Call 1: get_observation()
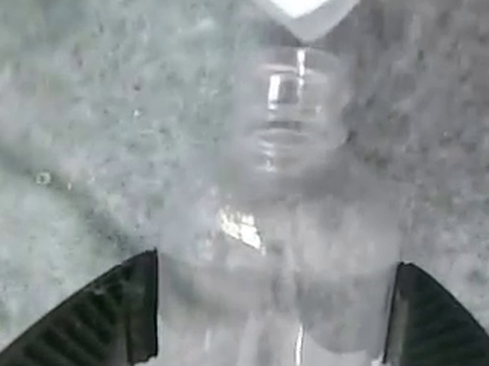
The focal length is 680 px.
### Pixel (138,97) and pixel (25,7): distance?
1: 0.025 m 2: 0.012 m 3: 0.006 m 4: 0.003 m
1

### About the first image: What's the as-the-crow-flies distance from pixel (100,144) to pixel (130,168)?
0.008 m

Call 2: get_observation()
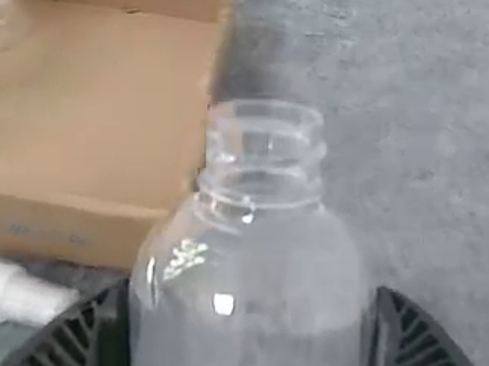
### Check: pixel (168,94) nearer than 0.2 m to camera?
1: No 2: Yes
1

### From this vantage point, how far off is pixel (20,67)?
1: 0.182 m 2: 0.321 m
2

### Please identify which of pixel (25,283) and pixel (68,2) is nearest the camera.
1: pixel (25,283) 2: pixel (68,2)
1

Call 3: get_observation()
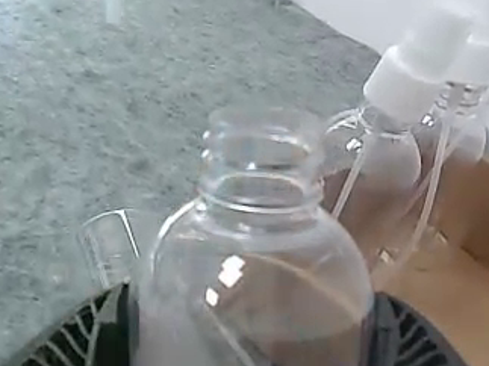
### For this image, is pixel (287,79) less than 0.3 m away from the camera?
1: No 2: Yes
1

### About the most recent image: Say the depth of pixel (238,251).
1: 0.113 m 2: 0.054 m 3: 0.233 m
1

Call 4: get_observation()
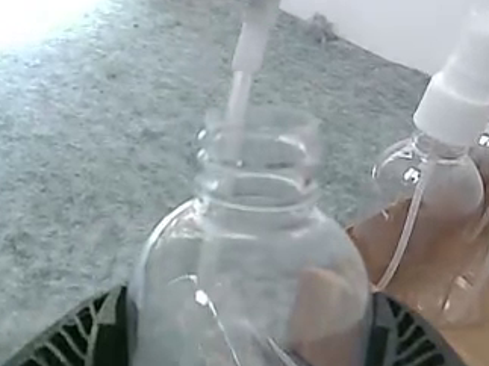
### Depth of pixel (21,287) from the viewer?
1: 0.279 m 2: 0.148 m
1

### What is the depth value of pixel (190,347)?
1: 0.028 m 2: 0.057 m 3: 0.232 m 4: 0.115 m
4

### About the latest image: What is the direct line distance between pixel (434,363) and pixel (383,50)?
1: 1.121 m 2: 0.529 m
2

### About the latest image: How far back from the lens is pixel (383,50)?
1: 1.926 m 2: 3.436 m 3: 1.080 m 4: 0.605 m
4

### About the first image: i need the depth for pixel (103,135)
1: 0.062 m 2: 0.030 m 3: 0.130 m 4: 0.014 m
3

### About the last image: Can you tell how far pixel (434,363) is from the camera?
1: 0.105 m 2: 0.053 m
1

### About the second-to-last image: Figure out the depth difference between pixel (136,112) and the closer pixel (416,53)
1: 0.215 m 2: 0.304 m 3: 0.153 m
3

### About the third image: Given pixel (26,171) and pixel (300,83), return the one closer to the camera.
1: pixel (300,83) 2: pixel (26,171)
2

